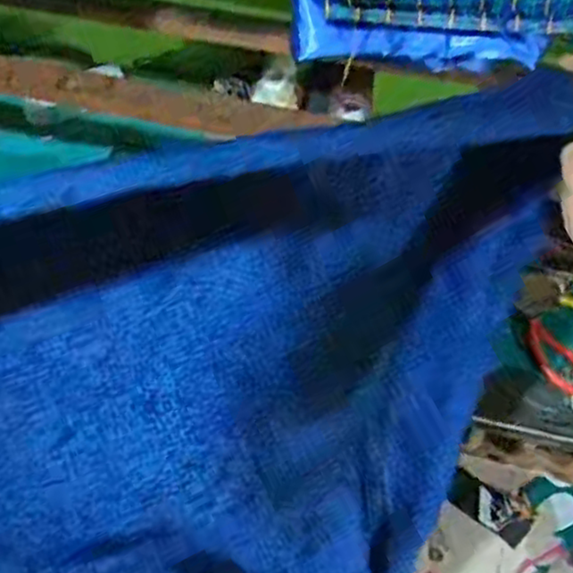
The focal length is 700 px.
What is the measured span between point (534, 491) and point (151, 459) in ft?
3.279

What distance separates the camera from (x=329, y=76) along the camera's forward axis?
0.948m

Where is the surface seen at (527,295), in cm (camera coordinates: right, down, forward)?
(27.8, 1.1, 80.5)

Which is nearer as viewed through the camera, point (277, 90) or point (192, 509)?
point (192, 509)

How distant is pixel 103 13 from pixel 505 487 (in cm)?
108.8

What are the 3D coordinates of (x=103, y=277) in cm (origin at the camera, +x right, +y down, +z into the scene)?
(-16.2, -0.8, 62.5)

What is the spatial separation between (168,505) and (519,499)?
95.9 cm

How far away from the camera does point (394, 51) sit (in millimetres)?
524

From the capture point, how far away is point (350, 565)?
2.362 ft

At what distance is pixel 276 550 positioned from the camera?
0.659 m

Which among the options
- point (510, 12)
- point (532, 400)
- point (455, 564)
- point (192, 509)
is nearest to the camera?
point (510, 12)

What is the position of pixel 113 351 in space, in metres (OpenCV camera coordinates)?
(-0.152, 0.057, 0.626)

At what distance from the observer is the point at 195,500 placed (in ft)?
2.018

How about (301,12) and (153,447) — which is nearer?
(301,12)

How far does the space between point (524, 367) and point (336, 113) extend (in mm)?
420

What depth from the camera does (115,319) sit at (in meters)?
0.628

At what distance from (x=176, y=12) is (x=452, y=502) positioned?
38.79 inches

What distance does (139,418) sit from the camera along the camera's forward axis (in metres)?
0.617

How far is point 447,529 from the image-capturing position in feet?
4.363

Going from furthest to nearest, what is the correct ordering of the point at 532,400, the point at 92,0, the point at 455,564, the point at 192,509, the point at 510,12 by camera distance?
1. the point at 455,564
2. the point at 92,0
3. the point at 532,400
4. the point at 192,509
5. the point at 510,12

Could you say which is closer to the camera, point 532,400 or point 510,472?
point 532,400

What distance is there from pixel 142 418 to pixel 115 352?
0.063m

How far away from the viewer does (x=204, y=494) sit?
61.8 centimetres
